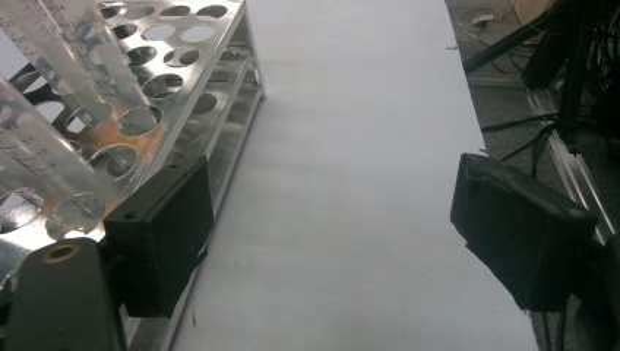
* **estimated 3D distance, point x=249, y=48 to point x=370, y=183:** 124 millimetres
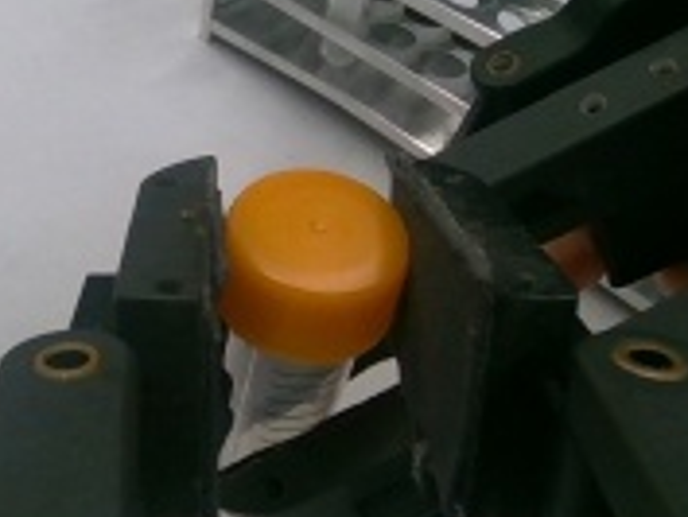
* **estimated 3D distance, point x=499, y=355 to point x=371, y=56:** 259 millimetres
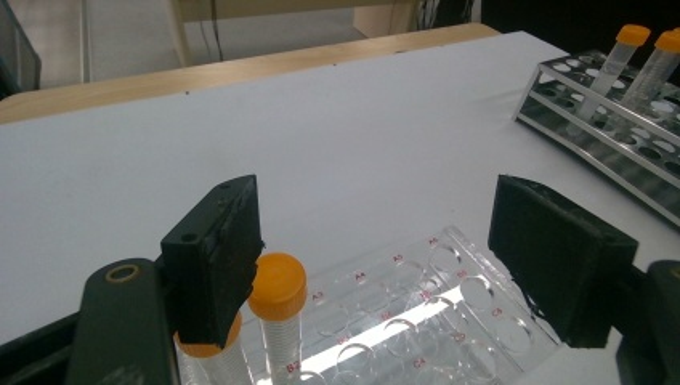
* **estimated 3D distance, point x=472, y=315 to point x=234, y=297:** 131 millimetres
